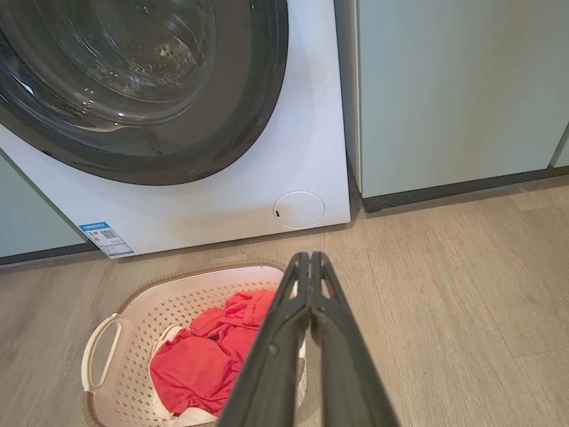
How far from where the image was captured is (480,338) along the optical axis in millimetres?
461

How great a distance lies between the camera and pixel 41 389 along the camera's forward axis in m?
0.57

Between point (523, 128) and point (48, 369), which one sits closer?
point (523, 128)

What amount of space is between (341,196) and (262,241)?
228 millimetres

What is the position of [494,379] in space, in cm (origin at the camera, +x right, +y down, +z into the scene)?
(31.8, 25.3, 41.5)

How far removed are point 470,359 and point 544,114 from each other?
0.47m

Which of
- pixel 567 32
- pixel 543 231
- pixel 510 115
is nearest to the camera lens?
pixel 567 32

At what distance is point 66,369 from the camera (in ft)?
1.95

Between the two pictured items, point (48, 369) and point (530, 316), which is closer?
point (530, 316)

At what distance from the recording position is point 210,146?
492 millimetres

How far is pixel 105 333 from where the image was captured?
605mm

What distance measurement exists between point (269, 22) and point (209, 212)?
0.39 meters

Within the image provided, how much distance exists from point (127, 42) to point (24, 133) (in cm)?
22.7

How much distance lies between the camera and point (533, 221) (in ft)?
1.95

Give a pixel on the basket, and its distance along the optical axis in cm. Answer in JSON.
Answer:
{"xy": [166, 296], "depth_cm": 51.9}

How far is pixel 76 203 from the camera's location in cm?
62.5

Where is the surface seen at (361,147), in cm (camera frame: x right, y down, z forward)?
(14.5, -12.5, 54.9)

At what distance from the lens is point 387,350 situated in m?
0.48
